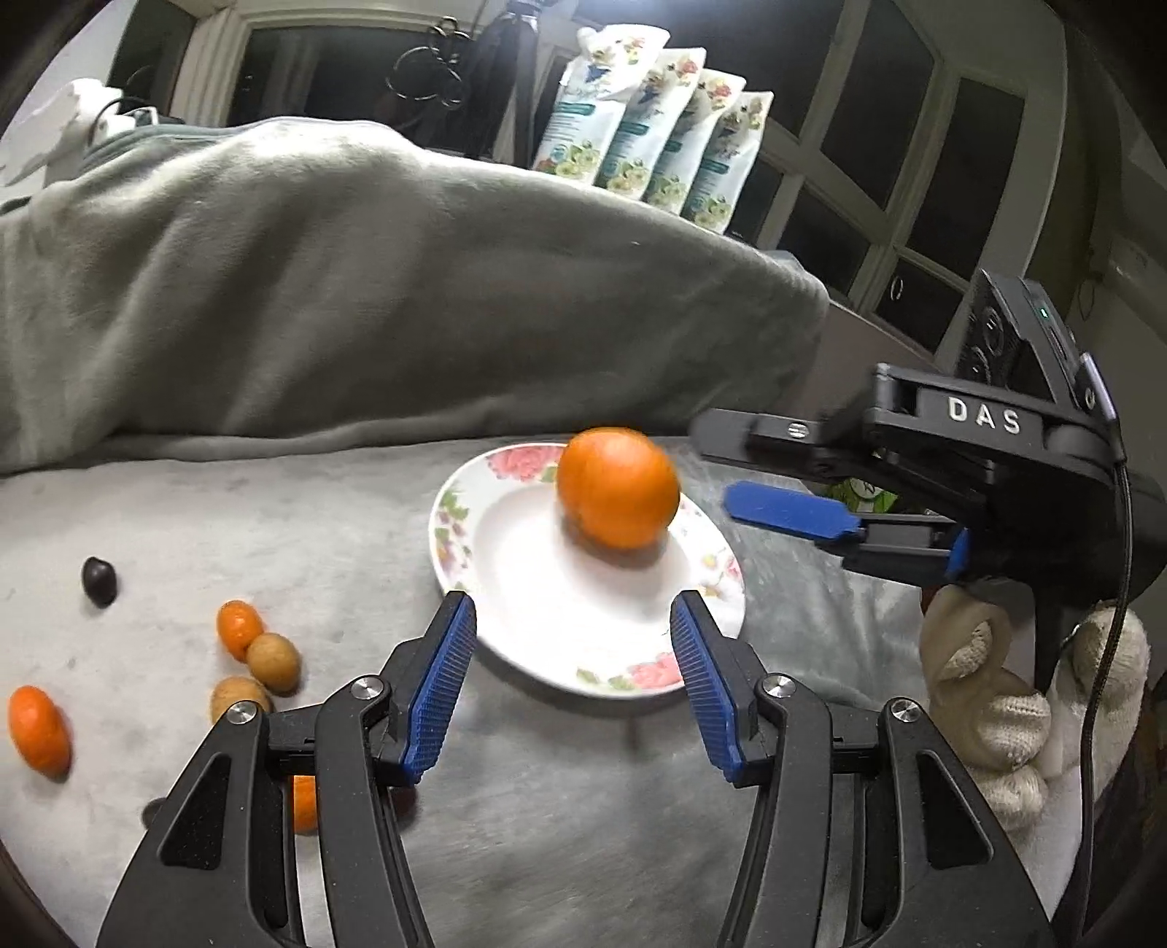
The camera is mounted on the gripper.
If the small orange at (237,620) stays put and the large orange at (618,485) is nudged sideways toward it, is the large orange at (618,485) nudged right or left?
left

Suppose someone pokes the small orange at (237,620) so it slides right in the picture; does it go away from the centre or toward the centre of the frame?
toward the centre

